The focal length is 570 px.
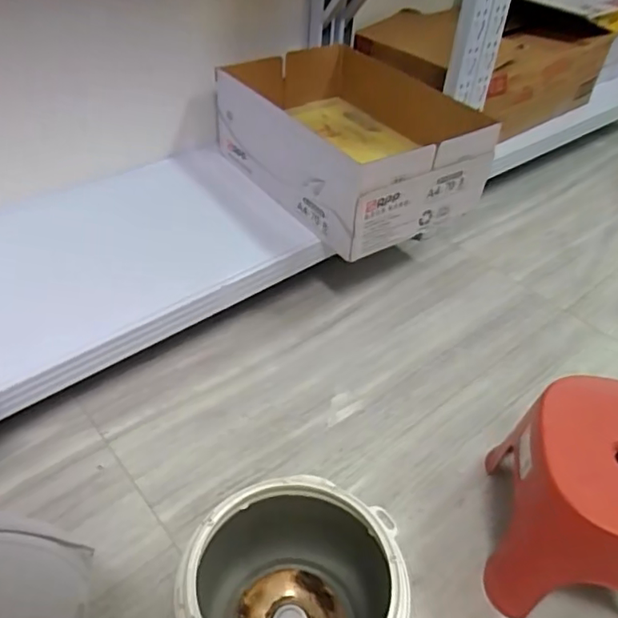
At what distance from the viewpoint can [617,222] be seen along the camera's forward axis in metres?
1.34

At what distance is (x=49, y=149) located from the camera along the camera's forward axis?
1.04 m

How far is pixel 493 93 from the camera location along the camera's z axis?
1115 mm

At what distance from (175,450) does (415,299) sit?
52.2cm

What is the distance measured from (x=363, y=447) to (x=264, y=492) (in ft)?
0.95

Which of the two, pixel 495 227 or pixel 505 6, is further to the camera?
pixel 495 227

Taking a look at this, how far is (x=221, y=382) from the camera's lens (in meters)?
0.91

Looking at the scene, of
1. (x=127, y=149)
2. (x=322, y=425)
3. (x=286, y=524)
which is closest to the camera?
(x=286, y=524)

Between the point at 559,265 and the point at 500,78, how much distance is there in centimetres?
40.1

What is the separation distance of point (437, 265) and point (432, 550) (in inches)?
23.66

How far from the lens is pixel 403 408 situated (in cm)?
89.1

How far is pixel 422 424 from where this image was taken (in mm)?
870

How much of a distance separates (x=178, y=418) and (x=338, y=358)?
27.9 centimetres

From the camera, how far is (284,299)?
3.535ft

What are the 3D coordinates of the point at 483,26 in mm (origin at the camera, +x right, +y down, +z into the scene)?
(285, -463, 931)

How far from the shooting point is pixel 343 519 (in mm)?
675

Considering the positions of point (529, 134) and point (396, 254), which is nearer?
point (396, 254)

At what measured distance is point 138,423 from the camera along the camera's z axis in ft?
2.77

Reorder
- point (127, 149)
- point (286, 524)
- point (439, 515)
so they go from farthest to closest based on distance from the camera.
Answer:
point (127, 149)
point (439, 515)
point (286, 524)

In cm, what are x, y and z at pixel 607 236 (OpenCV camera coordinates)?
(67.4, -16.4, 129.4)

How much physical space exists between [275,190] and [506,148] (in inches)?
21.31

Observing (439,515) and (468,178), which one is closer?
(439,515)

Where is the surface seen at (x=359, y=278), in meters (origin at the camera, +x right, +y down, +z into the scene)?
(0.099, -0.059, 1.126)
